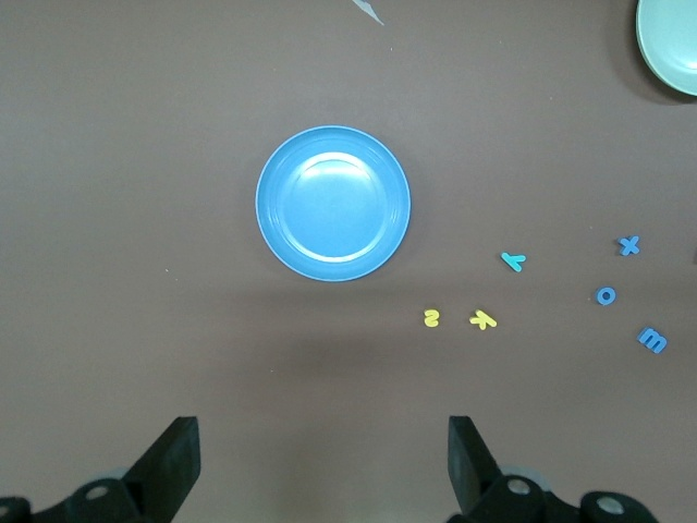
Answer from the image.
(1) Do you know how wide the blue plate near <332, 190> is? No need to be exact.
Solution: about 20 centimetres
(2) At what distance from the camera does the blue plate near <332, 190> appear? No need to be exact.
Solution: about 55 centimetres
